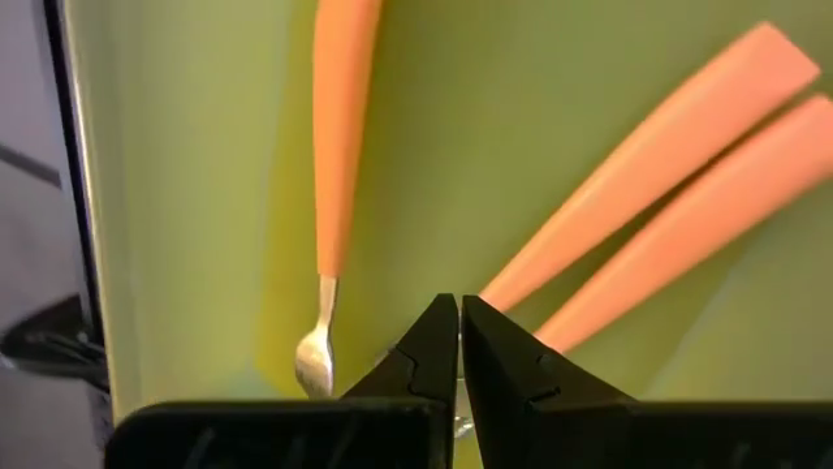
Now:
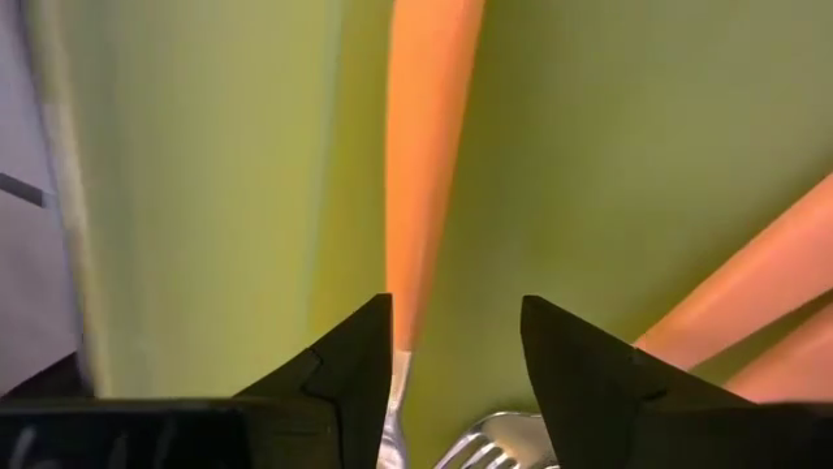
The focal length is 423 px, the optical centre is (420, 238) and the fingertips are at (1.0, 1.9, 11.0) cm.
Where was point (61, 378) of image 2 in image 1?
[64, 315]
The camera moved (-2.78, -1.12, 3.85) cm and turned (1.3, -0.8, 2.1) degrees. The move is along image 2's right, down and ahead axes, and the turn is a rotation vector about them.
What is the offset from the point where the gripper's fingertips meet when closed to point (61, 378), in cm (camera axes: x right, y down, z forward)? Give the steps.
Same point in image 1: (64, 315)
Lens distortion: small
Corrected for the turn = (64, 315) rotated by (-1.3, 0.8, -2.1) degrees = (76, 337)
Parallax in y = 337 − 378 = -41 px
Pixels from centre = 337 − 238 = 99 px
Depth = (focal length × move down − pixels from centre × move ahead) ÷ parallax = (423 × (-1.12) − 99 × 3.85) ÷ (-41) = (-473.76 − 381.15) ÷ (-41) = -854.91 ÷ (-41) = 20.9 cm
Right of the camera ≈ -18.0 cm
Down from the camera ≈ 7.0 cm
Offset = (right, down, depth) − fingertips = (-18.0, 7.0, 20.9) − (1.0, 1.9, 11.0) = (-19.0, 5.1, 9.9) cm
Would closing now pinch that exact spot? no
